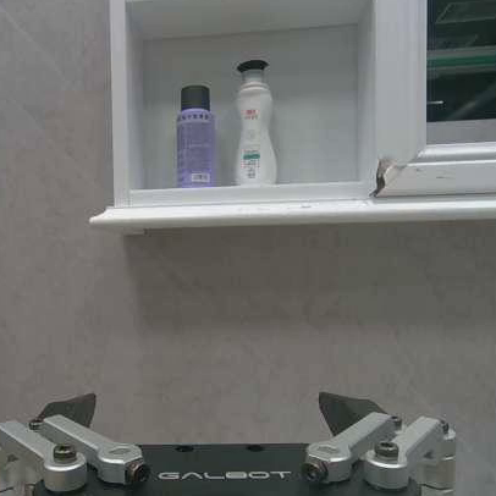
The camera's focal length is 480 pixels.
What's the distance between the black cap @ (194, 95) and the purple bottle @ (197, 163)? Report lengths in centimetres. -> It's about 8.0cm.
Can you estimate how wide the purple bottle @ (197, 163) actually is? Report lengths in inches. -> Roughly 1.7in.
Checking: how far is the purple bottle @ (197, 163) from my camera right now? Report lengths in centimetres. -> 55.3cm from the camera.
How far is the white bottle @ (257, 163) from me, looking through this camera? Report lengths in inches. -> Depth: 21.4in.
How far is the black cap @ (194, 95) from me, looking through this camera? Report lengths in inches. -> It's 22.0in away.
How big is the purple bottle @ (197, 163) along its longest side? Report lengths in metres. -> 0.120m, roughly.
